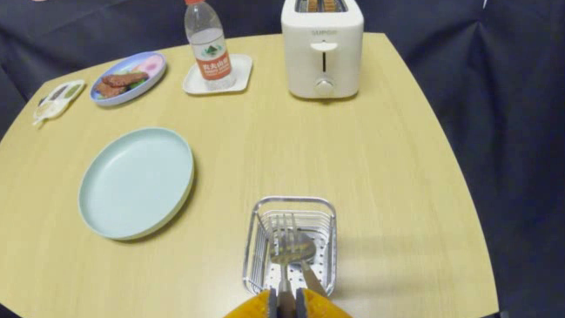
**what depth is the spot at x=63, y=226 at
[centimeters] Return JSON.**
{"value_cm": 35.5}

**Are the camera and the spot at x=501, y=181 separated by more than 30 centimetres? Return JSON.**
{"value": true}

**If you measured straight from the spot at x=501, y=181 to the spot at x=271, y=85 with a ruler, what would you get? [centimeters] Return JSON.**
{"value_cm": 73.8}

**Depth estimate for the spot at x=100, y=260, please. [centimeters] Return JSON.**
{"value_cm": 31.5}

